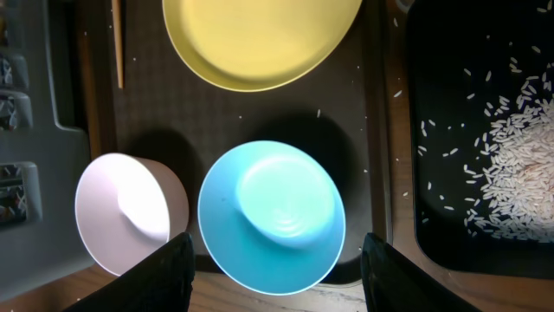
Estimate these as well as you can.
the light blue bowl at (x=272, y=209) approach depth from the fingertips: 14 cm
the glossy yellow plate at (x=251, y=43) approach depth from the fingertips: 20 cm
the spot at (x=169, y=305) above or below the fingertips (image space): below
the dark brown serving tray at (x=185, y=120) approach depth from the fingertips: 20 cm
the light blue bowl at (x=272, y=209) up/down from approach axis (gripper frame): 8 cm down
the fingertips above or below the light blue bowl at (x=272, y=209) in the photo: below
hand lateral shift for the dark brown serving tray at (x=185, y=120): 9 cm to the left
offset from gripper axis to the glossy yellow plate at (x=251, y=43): 2 cm to the left and 6 cm up
